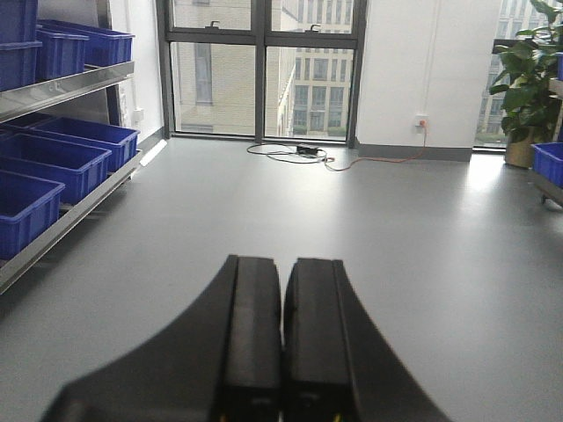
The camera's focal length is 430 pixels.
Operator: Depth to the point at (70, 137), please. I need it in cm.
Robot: 224.6 centimeters.
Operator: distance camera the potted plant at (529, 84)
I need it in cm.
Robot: 322.3 centimeters.
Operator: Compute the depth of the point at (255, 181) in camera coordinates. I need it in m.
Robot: 2.924 meters.
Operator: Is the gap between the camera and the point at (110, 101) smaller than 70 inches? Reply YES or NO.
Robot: NO.
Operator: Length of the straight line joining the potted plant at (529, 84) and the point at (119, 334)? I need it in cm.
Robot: 321.8 centimeters.
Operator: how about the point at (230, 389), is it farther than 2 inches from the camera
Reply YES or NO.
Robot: YES.
